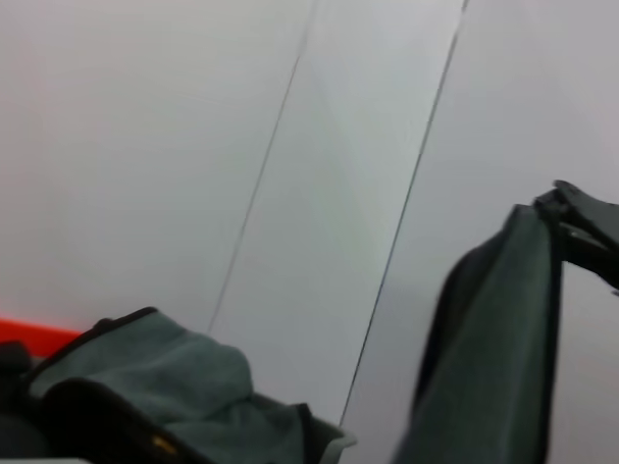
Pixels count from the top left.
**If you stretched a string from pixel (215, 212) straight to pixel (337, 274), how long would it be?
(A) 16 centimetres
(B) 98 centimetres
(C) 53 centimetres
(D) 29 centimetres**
(D) 29 centimetres

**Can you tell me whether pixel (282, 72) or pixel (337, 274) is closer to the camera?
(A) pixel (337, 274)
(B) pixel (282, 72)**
(B) pixel (282, 72)

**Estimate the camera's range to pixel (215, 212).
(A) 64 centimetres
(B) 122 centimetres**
(A) 64 centimetres

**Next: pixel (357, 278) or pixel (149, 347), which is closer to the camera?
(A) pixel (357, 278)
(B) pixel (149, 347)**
(B) pixel (149, 347)

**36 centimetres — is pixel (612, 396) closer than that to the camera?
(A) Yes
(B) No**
(B) No

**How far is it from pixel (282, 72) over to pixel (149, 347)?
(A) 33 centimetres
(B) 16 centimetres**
(A) 33 centimetres

